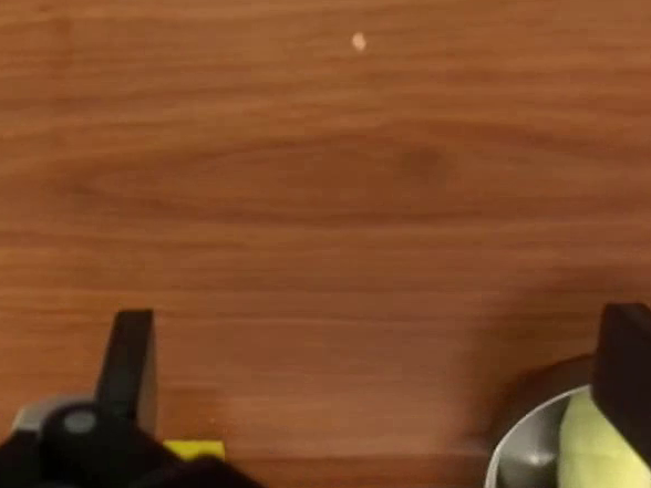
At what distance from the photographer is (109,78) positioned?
0.320 meters

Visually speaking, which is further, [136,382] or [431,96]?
[431,96]

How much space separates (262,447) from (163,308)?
81mm

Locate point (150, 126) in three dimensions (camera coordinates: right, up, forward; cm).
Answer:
(-7.2, 4.8, 32.5)

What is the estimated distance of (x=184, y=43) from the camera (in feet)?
1.029

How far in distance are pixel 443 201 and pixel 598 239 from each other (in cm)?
6.2

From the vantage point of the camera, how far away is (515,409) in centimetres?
35.0

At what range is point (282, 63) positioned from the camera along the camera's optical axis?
31.5 cm

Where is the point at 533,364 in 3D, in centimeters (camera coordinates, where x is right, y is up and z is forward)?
(8.6, -5.1, 35.4)

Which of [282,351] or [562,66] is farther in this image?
[282,351]

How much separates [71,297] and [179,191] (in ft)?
0.230

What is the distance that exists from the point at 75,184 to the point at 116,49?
60mm

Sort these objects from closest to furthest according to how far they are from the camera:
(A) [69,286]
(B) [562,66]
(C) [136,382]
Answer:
(C) [136,382] → (B) [562,66] → (A) [69,286]

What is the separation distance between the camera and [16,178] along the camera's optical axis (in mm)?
334

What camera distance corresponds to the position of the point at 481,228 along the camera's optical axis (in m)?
0.334

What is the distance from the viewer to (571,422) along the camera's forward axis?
33.5 cm

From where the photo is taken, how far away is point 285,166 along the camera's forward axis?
0.329 m
